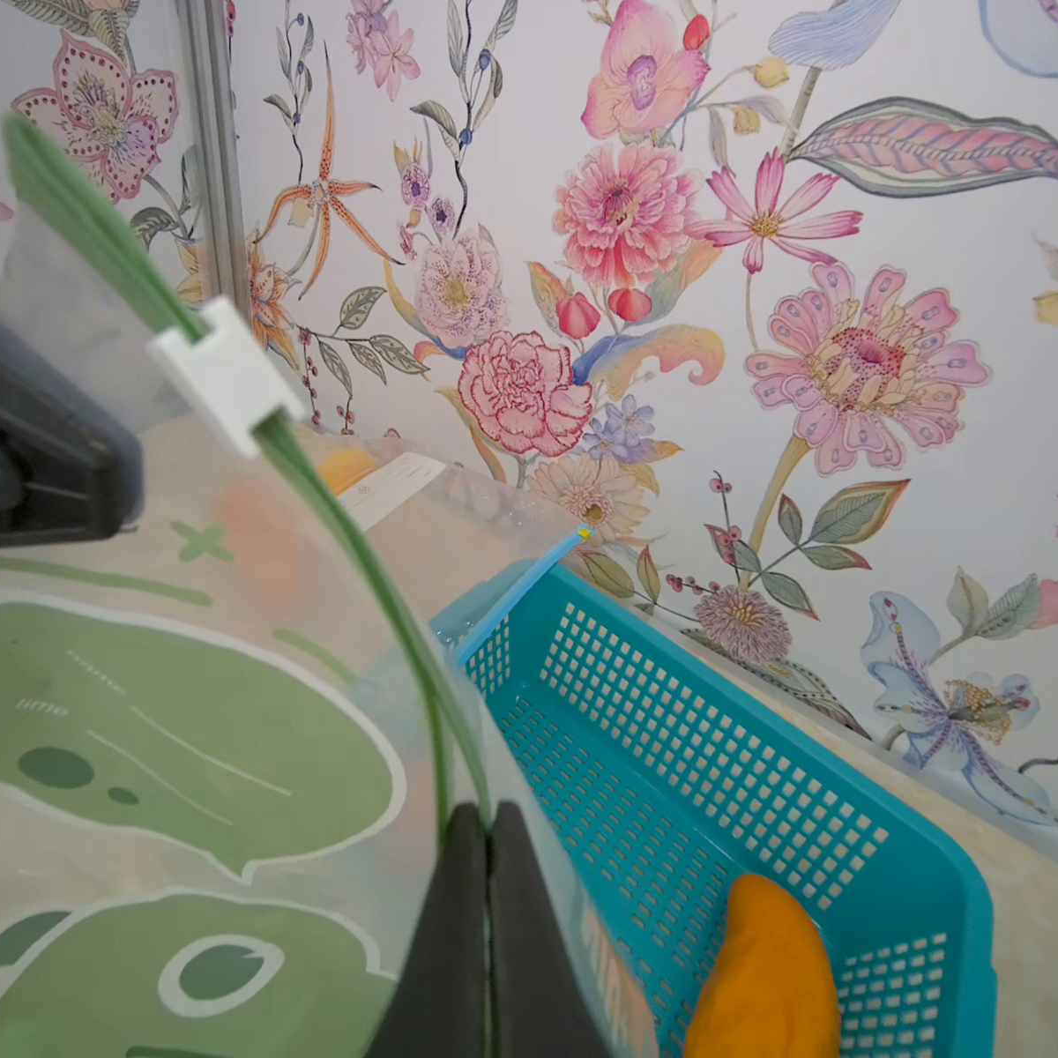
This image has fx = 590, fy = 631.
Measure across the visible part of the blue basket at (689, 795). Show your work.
True size ~ 18.0 cm
Edges: (641, 980), (811, 740)
Apparent size = sqrt((811 - 641)**2 + (980 - 740)**2) = 294 px
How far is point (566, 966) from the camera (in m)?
0.064
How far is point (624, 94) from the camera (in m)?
0.453
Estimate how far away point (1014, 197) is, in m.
0.365
